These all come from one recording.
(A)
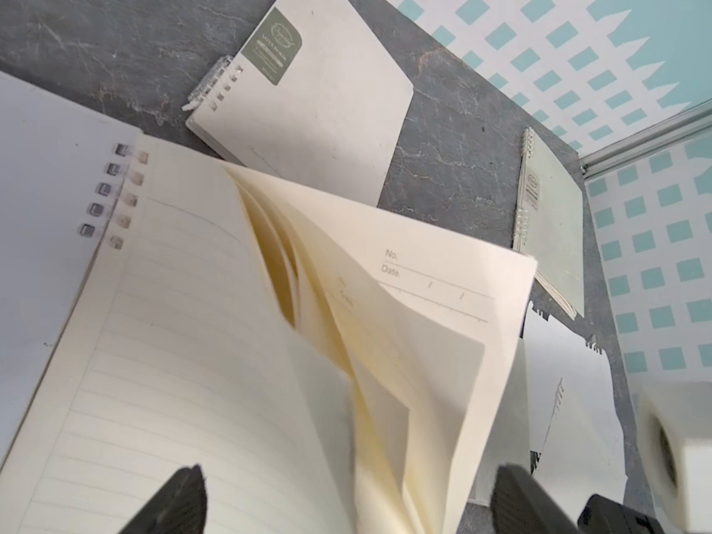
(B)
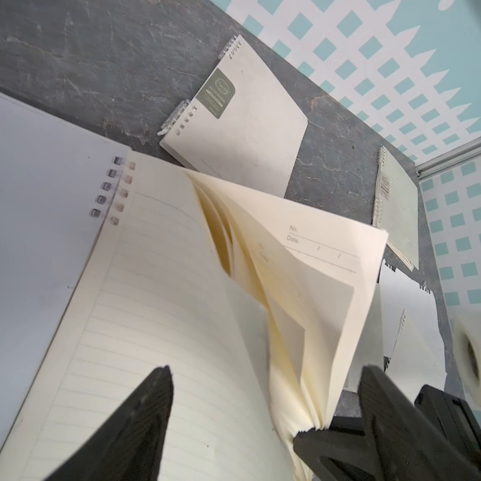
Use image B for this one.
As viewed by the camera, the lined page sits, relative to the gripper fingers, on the left.
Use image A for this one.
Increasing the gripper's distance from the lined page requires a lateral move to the right.
